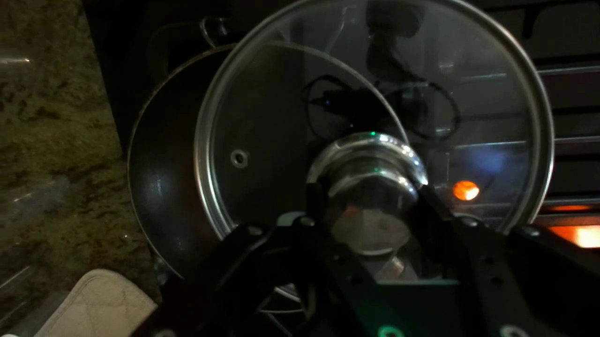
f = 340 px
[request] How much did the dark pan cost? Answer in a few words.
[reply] Can't tell from the photo.
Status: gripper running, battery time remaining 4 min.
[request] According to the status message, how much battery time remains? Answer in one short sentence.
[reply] There are 4 minutes of battery time remaining.
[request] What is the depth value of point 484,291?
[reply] Approx. 8.3 cm
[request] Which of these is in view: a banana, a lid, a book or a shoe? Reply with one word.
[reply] Lid
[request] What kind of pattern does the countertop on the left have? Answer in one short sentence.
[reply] It has a mottled, stone-like pattern.
